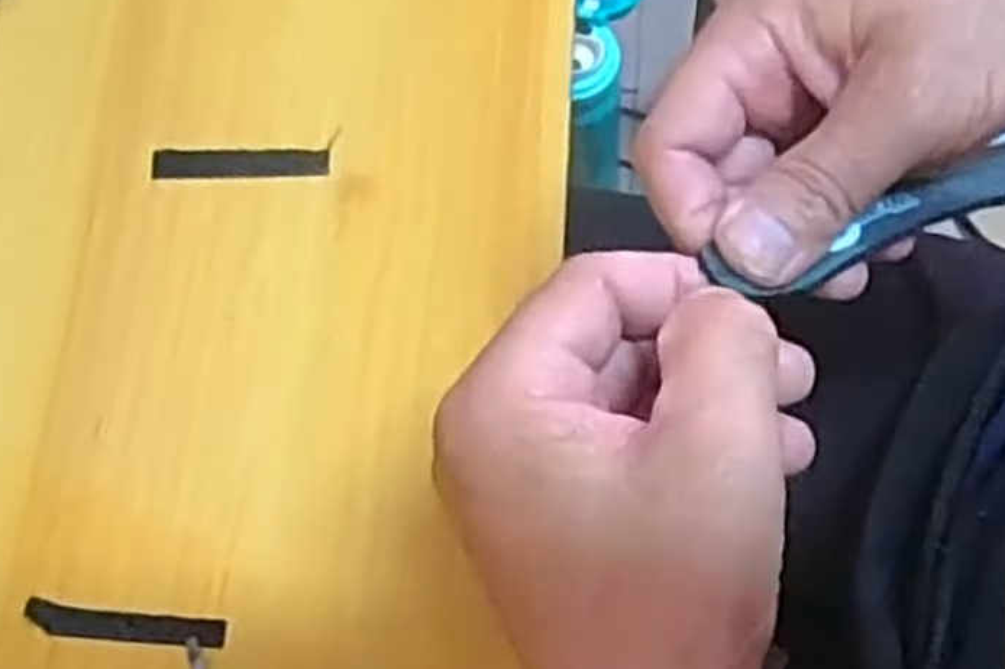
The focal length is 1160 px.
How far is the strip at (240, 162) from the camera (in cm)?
40.7
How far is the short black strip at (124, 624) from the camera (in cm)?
35.0
